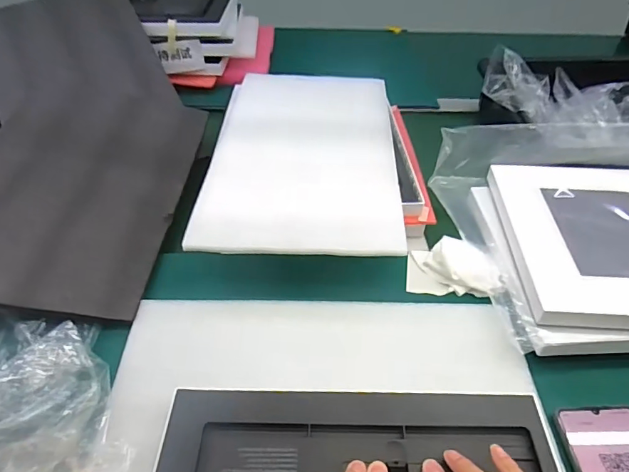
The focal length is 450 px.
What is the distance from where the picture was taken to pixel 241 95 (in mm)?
690

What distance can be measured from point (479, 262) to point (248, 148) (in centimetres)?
30.6

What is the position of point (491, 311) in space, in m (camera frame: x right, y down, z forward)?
(0.174, 0.075, 0.433)

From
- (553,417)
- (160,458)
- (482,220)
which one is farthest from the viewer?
(482,220)

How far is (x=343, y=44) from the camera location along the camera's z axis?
1401mm

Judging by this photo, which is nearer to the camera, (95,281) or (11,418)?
(11,418)

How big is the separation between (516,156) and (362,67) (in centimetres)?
94.2

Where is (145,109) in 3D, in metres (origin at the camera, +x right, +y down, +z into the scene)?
(-0.244, -0.180, 0.685)

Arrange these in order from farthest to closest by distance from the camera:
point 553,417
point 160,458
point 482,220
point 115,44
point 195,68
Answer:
point 195,68, point 115,44, point 482,220, point 553,417, point 160,458

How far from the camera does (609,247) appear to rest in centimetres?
46.8

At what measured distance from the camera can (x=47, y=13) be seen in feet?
2.54

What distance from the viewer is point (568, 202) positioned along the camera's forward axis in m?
0.52

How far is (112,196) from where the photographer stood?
1.857ft

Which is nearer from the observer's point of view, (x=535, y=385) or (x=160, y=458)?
(x=160, y=458)

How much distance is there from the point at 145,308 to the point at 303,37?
1117 millimetres

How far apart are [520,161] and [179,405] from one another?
48.9 cm

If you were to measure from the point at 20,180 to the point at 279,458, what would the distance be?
45.8 cm

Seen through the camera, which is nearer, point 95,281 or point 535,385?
point 535,385

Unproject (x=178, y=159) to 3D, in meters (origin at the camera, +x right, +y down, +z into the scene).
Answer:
(-0.184, -0.102, 0.633)

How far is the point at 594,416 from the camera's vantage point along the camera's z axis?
368mm

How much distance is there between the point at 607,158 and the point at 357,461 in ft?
1.66

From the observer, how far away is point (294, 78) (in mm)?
746

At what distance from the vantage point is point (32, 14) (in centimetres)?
77.1
